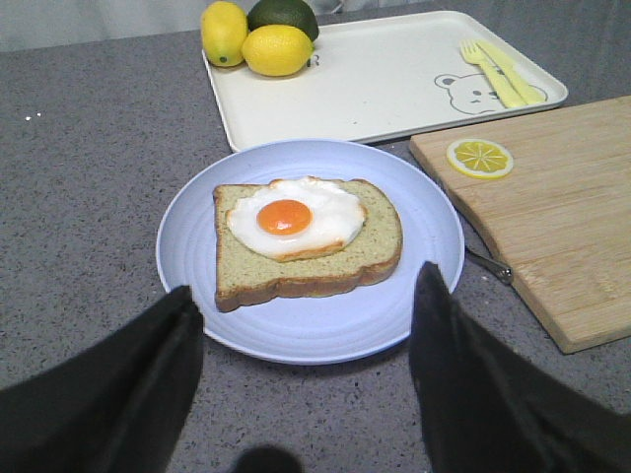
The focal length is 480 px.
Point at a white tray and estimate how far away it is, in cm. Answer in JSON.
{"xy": [385, 78], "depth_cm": 58.5}
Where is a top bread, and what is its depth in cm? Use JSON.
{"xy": [250, 278], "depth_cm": 33.6}
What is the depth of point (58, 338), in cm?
33.0
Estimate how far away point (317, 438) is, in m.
0.281
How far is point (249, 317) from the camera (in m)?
0.335
